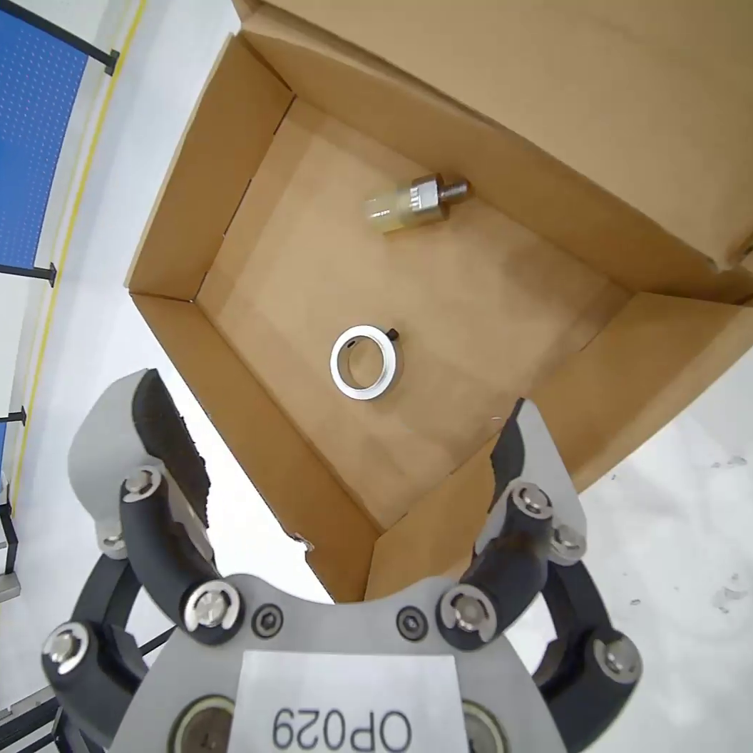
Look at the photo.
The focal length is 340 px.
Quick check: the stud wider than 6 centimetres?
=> no
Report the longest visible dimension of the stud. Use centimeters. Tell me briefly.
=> Looks like 6.4 centimetres.
